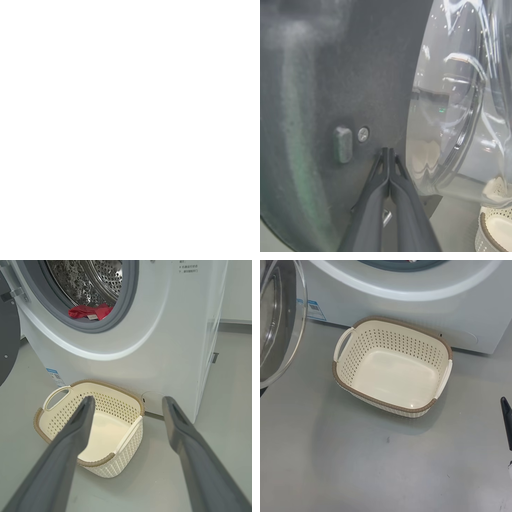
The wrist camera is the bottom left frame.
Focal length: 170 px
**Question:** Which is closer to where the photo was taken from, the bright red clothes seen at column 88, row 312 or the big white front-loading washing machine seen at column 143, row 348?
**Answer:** Closer: the big white front-loading washing machine

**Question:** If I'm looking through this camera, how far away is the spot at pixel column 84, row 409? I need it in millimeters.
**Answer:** Its depth is about 97 mm.

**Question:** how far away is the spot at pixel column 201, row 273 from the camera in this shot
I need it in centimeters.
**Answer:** Roughly 27.9 cm from the viewpoint.

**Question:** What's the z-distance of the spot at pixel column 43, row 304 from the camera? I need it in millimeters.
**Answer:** Roughly 484 mm from the viewpoint.

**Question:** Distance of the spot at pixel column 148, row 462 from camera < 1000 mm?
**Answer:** Yep.

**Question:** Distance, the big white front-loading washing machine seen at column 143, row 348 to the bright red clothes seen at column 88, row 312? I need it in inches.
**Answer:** About 8.3 in apart.

